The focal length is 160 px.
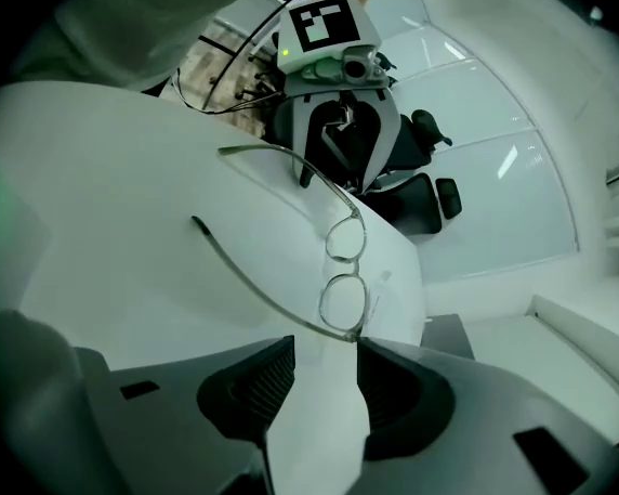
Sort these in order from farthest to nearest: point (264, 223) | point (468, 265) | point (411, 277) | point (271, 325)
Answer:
point (468, 265), point (411, 277), point (264, 223), point (271, 325)

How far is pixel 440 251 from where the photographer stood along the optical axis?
125.6 cm

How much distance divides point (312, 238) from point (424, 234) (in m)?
1.606

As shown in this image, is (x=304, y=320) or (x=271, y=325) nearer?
(x=271, y=325)

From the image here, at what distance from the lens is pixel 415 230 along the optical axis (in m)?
1.315

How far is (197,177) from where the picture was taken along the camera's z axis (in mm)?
109

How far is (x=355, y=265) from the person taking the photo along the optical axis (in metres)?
0.265

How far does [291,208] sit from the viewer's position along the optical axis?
182 millimetres

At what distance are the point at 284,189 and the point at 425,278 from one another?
1657 mm

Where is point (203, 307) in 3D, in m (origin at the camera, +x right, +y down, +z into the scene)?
(-0.071, 0.039, 0.095)

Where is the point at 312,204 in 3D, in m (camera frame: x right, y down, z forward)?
(0.003, -0.057, 0.212)

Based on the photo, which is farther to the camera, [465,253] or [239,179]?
[465,253]

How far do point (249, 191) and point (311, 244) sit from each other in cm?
8.9

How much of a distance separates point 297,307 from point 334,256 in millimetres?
97

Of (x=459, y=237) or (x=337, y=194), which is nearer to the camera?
(x=337, y=194)

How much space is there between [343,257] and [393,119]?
0.613ft

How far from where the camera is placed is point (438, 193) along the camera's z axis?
1.169m

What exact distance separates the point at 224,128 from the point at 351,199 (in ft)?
0.814

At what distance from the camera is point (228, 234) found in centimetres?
12.2

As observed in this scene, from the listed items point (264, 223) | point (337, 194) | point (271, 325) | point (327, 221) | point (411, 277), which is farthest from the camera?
point (411, 277)

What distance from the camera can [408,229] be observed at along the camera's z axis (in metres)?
1.341

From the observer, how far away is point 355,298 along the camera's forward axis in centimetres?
24.3

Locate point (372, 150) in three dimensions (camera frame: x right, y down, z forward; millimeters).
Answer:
(63, -100, 146)
